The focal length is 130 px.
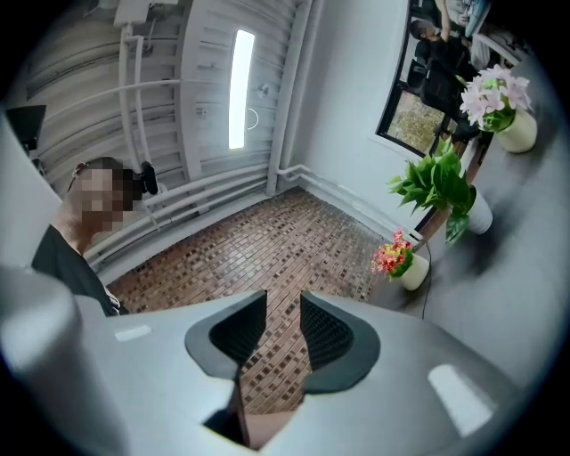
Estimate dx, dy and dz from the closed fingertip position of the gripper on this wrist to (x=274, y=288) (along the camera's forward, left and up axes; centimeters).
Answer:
(112.5, 9.0, -55.4)

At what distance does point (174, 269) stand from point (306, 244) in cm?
155.9

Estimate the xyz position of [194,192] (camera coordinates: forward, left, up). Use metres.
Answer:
(1.540, 1.178, 0.429)

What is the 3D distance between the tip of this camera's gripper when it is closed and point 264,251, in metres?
1.450

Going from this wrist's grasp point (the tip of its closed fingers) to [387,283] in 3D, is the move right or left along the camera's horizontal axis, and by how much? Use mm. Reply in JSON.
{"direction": "right", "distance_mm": 533}

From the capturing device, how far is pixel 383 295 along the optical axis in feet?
1.741

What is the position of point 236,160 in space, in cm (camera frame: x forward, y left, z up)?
(205.5, 80.9, 108.9)

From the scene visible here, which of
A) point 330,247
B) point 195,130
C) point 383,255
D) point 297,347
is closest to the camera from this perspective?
point 383,255

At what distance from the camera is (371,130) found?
1.537 metres

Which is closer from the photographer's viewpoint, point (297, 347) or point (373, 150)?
point (297, 347)

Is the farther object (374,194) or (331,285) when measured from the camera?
(374,194)

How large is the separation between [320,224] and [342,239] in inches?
15.80

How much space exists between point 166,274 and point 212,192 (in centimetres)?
108.0

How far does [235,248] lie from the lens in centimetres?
148.0

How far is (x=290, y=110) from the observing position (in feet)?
5.366

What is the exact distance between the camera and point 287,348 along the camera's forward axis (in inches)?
33.76

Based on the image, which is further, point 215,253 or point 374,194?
point 374,194

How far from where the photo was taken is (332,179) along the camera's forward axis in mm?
2235

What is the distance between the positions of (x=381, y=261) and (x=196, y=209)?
1841mm

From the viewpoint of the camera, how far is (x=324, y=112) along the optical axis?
71.74 inches

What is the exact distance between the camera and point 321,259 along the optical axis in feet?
5.158

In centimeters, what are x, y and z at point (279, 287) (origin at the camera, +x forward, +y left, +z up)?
(124.6, 5.5, -60.4)

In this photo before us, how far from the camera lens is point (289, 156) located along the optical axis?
6.887ft

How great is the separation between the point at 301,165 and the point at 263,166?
2.334 ft

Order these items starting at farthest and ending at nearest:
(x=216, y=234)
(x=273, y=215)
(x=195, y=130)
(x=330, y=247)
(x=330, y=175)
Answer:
(x=330, y=175)
(x=273, y=215)
(x=330, y=247)
(x=216, y=234)
(x=195, y=130)

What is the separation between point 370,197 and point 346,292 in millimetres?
1537

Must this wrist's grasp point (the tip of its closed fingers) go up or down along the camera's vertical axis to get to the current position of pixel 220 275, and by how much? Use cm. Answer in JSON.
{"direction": "down", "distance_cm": 44.2}
